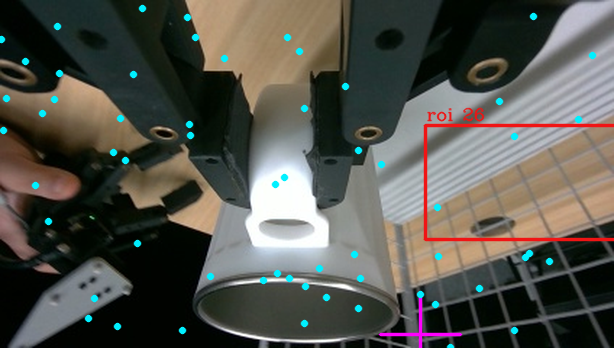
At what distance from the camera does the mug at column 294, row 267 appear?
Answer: 100 millimeters.
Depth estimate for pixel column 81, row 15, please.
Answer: 44 millimeters.
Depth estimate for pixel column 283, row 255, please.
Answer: 102 millimeters.
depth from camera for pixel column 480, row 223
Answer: 375 millimeters.
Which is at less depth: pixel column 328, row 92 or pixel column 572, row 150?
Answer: Pixel column 328, row 92.
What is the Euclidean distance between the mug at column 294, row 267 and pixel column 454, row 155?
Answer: 216 millimeters.
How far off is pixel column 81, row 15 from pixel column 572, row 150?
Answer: 345 millimeters.
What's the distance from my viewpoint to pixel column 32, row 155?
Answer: 260 millimeters.
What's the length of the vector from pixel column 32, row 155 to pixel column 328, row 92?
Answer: 295 millimeters.
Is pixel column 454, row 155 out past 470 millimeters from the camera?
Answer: No.
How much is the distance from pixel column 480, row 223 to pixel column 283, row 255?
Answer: 349 millimeters.
